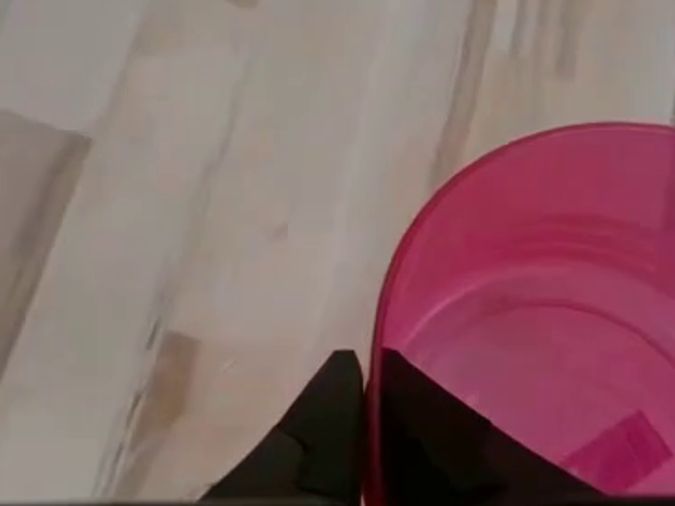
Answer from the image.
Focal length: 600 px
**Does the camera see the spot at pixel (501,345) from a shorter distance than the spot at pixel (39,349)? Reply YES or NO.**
YES

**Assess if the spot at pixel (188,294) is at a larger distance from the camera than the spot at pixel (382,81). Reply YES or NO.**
NO

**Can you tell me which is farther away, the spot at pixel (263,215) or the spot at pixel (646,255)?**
The spot at pixel (263,215), by depth.

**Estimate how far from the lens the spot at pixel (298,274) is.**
The spot at pixel (298,274) sits about 212 mm away.

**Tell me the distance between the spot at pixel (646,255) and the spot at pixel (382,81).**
Looks like 128 mm.

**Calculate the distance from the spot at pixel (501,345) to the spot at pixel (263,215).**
Roughly 103 mm.

